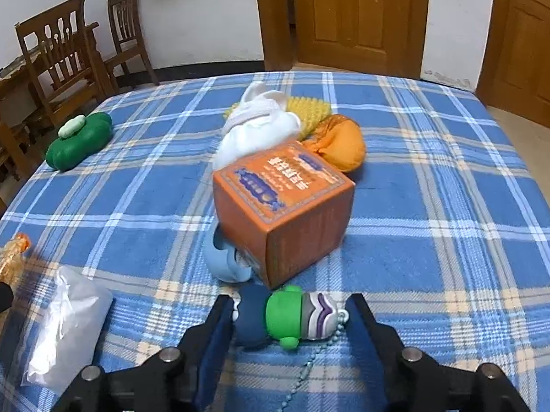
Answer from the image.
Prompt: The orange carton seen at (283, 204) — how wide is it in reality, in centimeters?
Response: 5.8 centimeters

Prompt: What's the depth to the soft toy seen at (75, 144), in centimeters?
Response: 22.8 centimeters

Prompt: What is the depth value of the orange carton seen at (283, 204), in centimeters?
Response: 10.7 centimeters

